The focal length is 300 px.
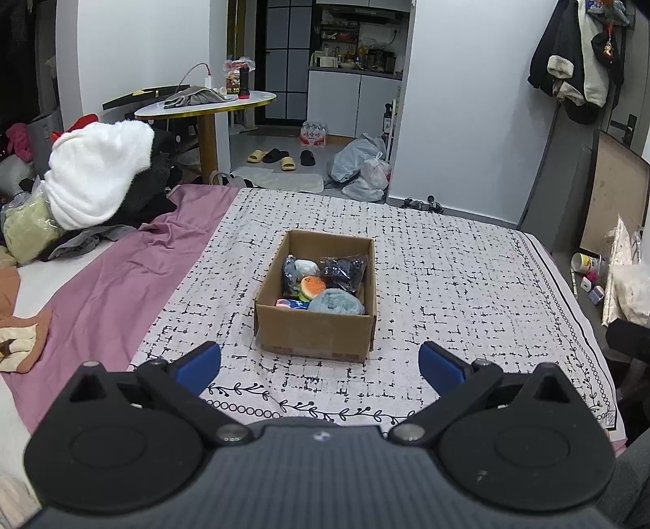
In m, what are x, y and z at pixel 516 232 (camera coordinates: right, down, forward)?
(0.592, -0.116, 0.766)

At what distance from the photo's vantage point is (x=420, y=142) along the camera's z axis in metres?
1.516

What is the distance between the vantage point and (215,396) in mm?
357

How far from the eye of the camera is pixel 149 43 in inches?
47.08

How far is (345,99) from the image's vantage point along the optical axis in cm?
245.7

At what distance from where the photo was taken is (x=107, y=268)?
0.557 m

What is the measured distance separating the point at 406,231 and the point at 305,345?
454 mm

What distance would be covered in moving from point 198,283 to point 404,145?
1.422 meters

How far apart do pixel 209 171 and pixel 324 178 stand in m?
1.052

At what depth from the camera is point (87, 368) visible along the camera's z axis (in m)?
0.073

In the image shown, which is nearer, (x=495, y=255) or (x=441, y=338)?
(x=441, y=338)

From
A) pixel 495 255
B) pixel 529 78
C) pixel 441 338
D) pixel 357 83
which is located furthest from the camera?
pixel 357 83

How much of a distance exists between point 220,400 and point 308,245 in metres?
0.301

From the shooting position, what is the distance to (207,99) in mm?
851

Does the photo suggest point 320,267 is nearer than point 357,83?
Yes

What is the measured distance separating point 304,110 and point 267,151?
1009 mm

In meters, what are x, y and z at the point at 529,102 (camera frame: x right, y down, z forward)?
(1.160, -0.936, 1.181)

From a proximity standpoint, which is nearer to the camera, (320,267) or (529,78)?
(320,267)

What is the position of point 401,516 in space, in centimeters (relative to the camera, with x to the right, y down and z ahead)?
(1.3, 4.0, 3.6)

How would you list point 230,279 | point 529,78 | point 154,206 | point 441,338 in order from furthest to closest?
point 529,78 → point 154,206 → point 230,279 → point 441,338

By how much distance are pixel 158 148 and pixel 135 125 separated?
104 millimetres

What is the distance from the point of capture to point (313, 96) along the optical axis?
2.491 metres

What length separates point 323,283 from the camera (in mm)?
507
